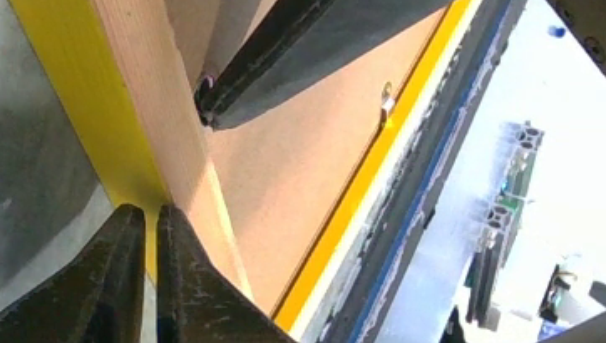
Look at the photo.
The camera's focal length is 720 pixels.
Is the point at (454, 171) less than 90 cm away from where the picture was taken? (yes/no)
Yes

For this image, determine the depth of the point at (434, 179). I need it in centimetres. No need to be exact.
48 cm

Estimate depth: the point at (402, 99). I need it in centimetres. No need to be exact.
31 cm

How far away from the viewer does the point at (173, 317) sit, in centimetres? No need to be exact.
9 cm

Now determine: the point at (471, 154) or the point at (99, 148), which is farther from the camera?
The point at (471, 154)

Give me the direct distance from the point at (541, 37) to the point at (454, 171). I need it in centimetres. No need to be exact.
32 cm

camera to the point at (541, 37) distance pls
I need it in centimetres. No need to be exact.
83 cm

